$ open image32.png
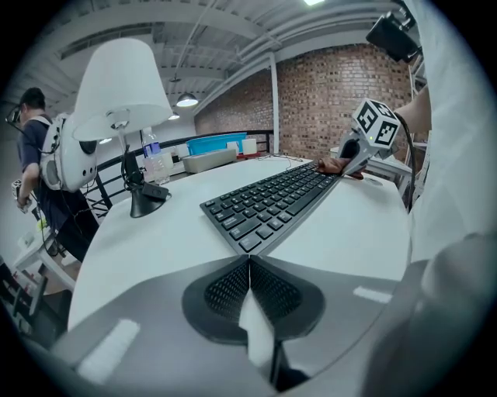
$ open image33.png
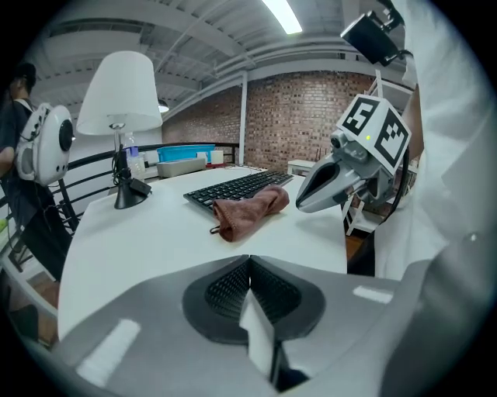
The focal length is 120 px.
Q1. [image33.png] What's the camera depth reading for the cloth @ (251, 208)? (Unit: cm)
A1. 16.4 centimeters

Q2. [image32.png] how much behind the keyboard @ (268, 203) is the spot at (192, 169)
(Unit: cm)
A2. 28.7 centimeters

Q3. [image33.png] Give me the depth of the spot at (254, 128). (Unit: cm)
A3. 214.6 centimeters

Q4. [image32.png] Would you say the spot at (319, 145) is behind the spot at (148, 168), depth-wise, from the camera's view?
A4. yes

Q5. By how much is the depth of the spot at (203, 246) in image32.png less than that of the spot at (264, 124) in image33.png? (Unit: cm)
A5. 188.2 centimeters

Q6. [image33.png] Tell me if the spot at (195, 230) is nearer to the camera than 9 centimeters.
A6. no

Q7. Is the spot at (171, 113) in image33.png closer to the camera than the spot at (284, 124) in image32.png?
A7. no

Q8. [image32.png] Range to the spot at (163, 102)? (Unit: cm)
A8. 16.1 centimeters

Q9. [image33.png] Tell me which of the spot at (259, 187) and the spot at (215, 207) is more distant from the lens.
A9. the spot at (259, 187)

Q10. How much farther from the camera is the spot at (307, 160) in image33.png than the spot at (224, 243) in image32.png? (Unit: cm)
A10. 166.7 centimeters

